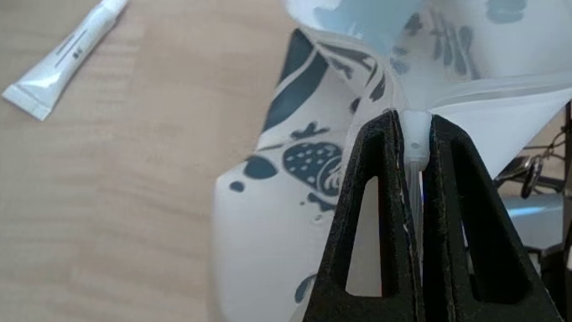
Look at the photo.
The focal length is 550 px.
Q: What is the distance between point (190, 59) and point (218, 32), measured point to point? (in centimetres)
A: 2.2
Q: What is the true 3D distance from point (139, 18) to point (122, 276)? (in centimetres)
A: 13.3
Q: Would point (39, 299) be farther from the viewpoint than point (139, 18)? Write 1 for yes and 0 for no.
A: 0
